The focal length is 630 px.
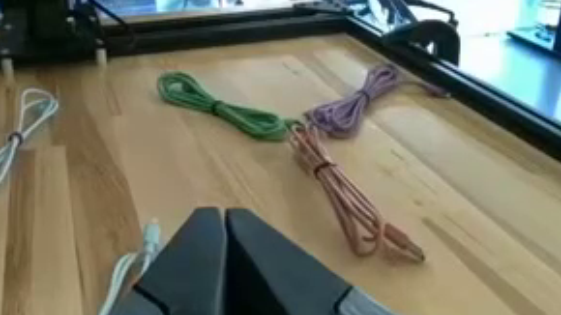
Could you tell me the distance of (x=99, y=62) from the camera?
0.693 m

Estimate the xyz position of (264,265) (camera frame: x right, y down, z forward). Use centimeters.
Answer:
(-0.2, 1.4, 8.3)

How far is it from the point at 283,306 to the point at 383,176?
0.419m

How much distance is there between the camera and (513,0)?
4128mm

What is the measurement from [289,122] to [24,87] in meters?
0.287

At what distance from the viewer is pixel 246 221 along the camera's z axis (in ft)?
0.330

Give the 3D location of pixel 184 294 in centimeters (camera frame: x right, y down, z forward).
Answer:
(-1.1, 1.6, 7.3)

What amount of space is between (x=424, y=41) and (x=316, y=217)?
35.5 centimetres

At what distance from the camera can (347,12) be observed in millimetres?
817

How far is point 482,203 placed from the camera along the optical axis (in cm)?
45.6

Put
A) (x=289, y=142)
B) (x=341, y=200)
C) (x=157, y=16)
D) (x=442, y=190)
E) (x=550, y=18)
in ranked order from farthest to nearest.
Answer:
(x=550, y=18) > (x=157, y=16) > (x=289, y=142) > (x=442, y=190) > (x=341, y=200)

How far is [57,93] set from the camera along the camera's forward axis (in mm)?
614

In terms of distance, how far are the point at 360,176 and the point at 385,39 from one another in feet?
0.945

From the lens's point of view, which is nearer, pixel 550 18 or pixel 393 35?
pixel 393 35

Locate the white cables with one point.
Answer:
(14, 138)

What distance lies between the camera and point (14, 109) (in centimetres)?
57.6

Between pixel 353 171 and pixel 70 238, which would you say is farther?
pixel 353 171

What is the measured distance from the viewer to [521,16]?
3.869 m
